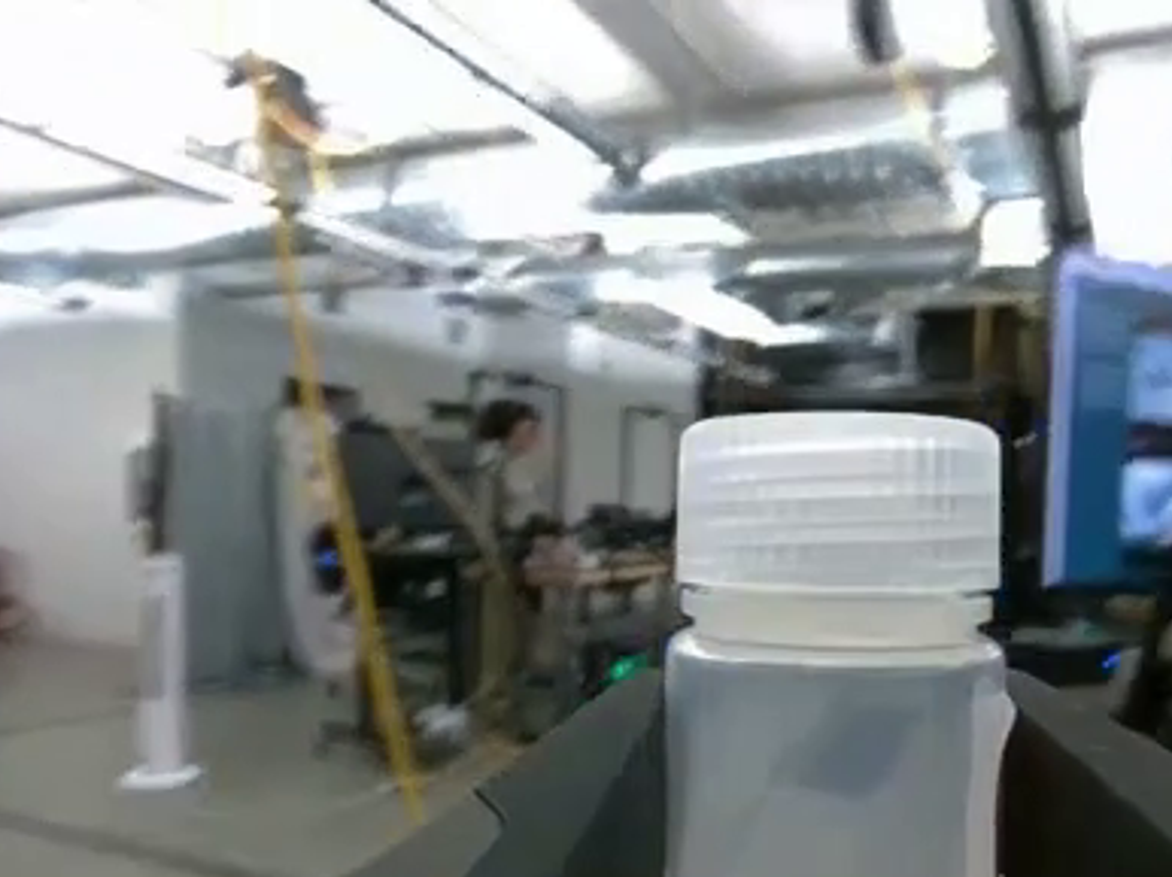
To turn away from the white cap located at 836,502, should the wrist camera pan right or left?
A. left
B. right
Answer: A. left
If the robot kept only the right half of the image, would the white cap located at 836,502 still be visible?
A. no
B. yes
Answer: B. yes
